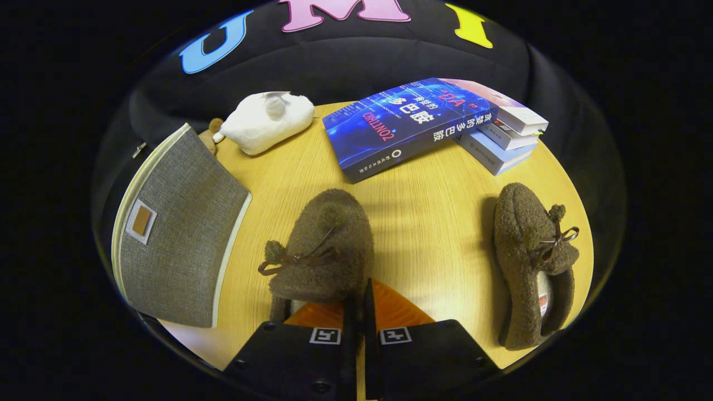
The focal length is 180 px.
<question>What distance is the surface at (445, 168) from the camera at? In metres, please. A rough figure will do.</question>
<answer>Approx. 0.25 m.</answer>
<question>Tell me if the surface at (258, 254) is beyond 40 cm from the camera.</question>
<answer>Nope.</answer>
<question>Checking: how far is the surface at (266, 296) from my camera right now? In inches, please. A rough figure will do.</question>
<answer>Approx. 7 in.</answer>
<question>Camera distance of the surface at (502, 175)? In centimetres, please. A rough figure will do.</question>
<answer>Approx. 23 cm.</answer>
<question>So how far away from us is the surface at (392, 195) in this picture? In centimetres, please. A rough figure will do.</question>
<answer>Approx. 23 cm.</answer>
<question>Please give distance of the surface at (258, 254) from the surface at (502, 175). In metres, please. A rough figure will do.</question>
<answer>Approx. 0.39 m.</answer>
